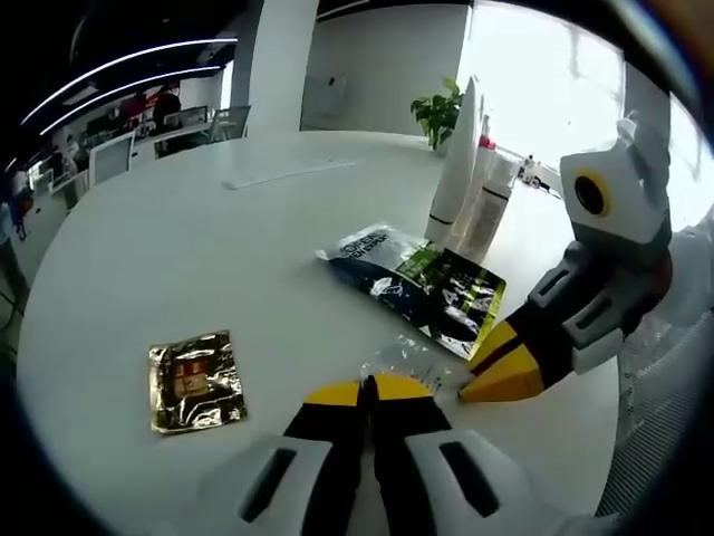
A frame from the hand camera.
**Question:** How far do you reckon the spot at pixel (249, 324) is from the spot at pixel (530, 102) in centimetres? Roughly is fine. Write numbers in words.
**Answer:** Two hundred sixty-three centimetres

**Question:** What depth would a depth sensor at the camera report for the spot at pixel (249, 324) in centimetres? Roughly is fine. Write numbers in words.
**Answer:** Fourteen centimetres

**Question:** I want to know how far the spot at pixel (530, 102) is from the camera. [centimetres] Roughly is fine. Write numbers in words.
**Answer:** One hundred thirty-seven centimetres

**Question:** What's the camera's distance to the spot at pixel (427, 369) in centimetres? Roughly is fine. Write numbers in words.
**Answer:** Thirteen centimetres

